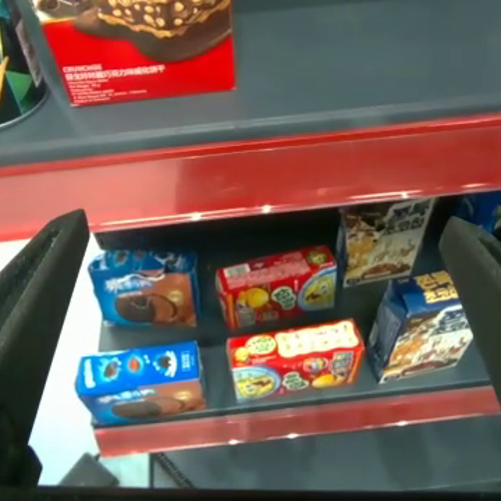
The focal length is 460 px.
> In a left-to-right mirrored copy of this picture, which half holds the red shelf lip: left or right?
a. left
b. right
a.
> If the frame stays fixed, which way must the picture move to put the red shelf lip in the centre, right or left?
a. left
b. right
a.
